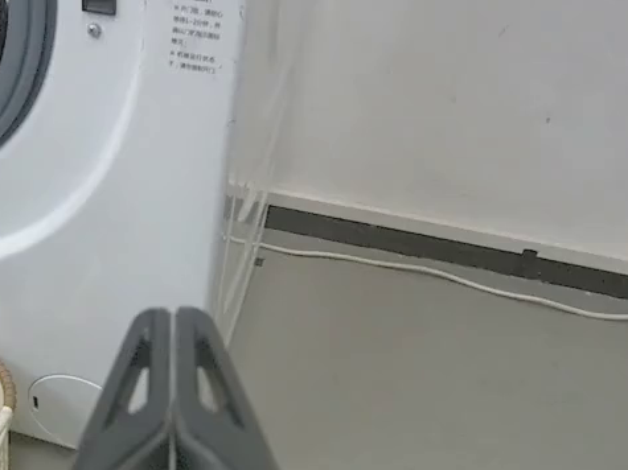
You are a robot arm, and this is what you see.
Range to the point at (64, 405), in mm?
584
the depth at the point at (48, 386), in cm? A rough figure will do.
57
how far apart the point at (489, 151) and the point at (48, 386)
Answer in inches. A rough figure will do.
27
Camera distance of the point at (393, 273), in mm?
1055
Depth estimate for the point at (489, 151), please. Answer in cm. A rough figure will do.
100
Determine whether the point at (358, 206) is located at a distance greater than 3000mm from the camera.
No.
